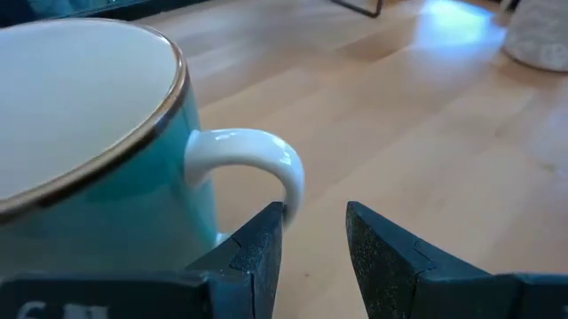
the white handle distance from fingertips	0.041 metres
